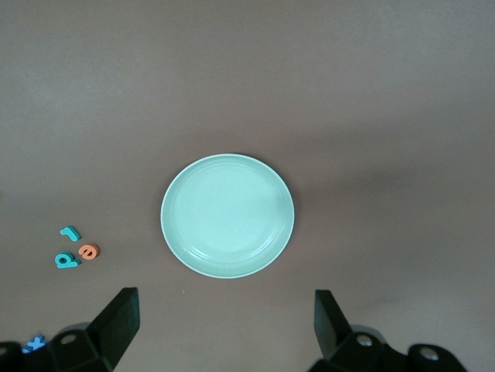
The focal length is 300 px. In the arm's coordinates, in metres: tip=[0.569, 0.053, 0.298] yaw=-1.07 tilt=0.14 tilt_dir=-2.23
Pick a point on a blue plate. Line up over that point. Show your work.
Blue plate: at (227, 207)
Where the gripper would land: (228, 179)
Error right in the image ≈ -0.003 m
Error up in the image ≈ -0.045 m
Image right, in the arm's axes = (cos(yaw), sin(yaw)) = (cos(-1.07), sin(-1.07)) = (0.480, -0.877)
Image up, in the arm's axes = (-sin(yaw), cos(yaw)) = (0.877, 0.480)
Move = error right × image right + error up × image up = -0.003 × (0.480, -0.877) + (-0.045) × (0.877, 0.480) = (-0.041, -0.019) m
New position = tip + move = (0.569, 0.053) + (-0.041, -0.019) = (0.528, 0.034) m
Distance to move = √((-0.041)² + (-0.019)²) = 0.045 m
Lined up to begin with (within 0.02 m)? 0.045 ≥ 0.02, so no
